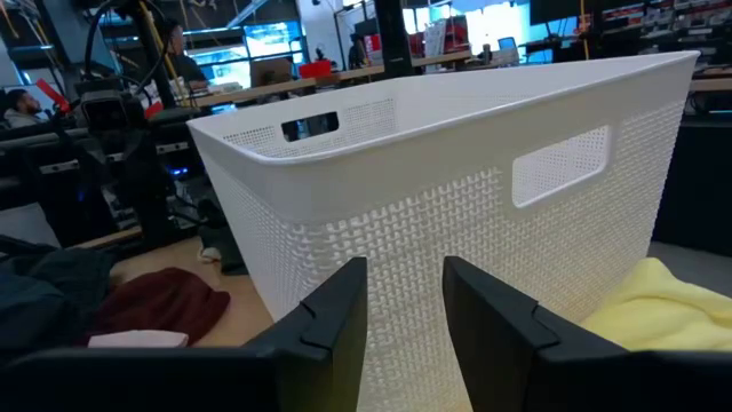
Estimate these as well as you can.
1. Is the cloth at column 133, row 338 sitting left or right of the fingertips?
Left.
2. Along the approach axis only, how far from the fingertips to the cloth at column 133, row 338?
About 21.3 centimetres.
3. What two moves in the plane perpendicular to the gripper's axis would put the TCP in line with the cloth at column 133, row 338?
25.6 centimetres to the left / 20.3 centimetres down.
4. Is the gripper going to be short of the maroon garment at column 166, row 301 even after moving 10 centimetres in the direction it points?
Yes.
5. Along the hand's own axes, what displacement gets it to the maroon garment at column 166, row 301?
25.8 centimetres to the left / 20.7 centimetres down / 28.3 centimetres forward.
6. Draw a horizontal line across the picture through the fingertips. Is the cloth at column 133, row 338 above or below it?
Below.
